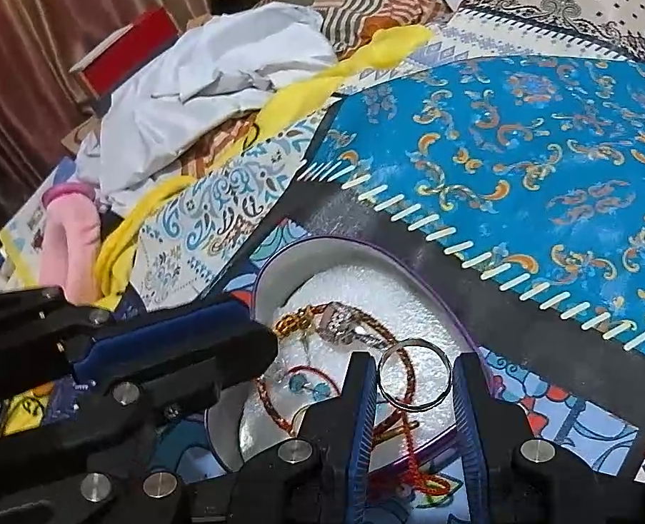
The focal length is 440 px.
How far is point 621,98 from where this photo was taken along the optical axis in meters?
0.230

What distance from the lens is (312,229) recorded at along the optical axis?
8.46 inches

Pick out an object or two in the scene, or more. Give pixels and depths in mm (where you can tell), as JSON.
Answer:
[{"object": "silver ring", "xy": [422, 407]}, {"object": "silver charm", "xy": [343, 323], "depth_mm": 164}]

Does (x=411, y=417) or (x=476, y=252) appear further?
(x=476, y=252)

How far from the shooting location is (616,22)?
0.325 metres

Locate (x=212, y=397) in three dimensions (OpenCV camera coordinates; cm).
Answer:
(-3.0, 3.5, 11.1)

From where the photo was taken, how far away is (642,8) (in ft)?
1.057

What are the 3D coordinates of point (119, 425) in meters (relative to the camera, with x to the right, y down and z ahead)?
(-0.048, 0.037, 0.090)

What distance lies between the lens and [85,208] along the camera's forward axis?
0.578 metres

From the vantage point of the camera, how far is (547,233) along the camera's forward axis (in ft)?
0.606

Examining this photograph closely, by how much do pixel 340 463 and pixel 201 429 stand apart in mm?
124

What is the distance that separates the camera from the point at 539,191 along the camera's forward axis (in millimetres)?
197

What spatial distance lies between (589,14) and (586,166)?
29.3 cm

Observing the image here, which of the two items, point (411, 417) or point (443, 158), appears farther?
point (443, 158)

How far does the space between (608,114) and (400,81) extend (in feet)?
0.432

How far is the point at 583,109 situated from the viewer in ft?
0.720

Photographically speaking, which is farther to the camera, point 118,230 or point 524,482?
point 118,230

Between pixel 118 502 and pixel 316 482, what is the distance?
3.8 centimetres
